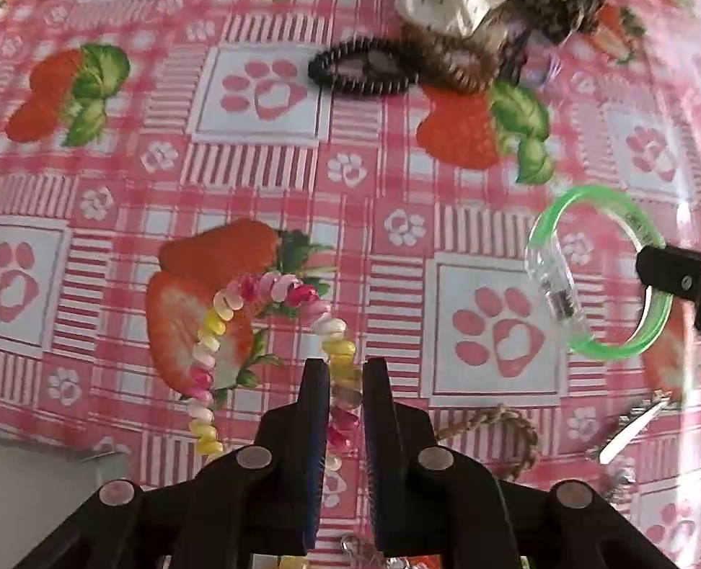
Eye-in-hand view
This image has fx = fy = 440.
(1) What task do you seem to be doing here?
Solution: Picking up bracelets
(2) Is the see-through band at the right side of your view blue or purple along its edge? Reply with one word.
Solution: Green
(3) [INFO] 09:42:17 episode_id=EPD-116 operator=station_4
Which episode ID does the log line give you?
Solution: EPD-116
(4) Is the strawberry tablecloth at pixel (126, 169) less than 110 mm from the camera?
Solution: no
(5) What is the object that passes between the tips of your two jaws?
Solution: A colorful beaded bracelet
